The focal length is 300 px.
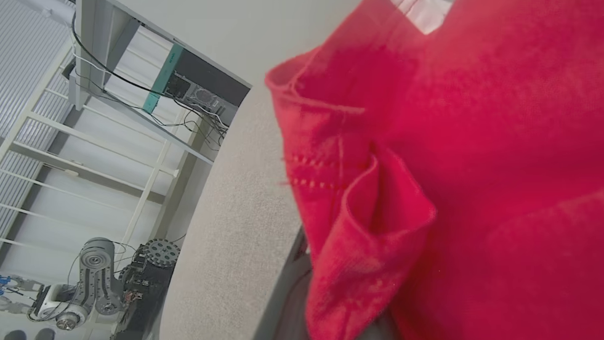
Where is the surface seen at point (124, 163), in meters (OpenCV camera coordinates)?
(-1.086, -0.040, 1.927)

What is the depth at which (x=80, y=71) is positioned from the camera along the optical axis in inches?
42.12

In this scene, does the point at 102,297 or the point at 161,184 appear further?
the point at 161,184

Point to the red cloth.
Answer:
[547, 186]

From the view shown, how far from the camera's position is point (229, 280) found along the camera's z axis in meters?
0.31

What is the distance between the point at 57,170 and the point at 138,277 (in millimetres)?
855

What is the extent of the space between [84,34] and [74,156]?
1.20 metres

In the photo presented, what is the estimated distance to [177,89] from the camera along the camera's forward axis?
1.29 meters

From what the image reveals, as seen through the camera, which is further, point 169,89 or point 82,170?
point 82,170

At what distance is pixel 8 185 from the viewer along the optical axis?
1608 mm

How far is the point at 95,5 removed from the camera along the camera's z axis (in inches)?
31.52

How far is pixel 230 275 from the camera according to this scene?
0.31 metres

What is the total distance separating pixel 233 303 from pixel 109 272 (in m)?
1.42

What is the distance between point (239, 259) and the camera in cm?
30.9

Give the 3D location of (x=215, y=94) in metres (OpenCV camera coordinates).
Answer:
(-0.380, -0.331, 1.352)

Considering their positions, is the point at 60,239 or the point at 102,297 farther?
the point at 60,239

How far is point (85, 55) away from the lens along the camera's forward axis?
3.220ft

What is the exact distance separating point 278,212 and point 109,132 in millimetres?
1980
